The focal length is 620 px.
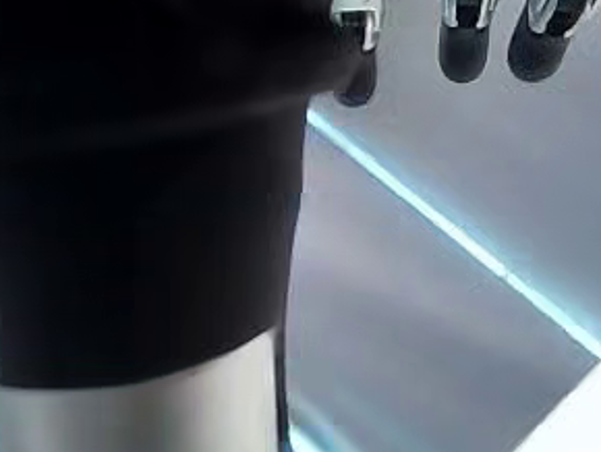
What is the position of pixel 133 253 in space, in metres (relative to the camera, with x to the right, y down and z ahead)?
(-0.013, 0.002, 0.054)

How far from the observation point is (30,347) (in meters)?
0.056

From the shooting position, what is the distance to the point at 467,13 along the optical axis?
0.170m

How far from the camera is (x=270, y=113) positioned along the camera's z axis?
5.5 cm

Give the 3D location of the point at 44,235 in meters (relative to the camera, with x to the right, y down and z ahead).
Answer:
(-0.020, 0.001, 0.053)

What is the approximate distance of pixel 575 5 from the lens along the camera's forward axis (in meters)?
0.163

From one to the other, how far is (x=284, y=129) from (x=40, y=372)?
0.029 m

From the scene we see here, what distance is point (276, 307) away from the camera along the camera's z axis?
0.212 feet

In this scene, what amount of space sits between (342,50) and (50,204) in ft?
0.093

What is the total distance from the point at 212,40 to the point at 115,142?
1.1cm

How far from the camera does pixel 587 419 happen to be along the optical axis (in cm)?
101.9

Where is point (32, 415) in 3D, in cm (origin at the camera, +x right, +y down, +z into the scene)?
(-2.3, 1.6, 5.9)

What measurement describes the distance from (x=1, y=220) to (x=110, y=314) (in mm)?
11

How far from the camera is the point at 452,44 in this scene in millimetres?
188

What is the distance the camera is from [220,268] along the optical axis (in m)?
0.057

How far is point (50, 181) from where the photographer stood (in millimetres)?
51
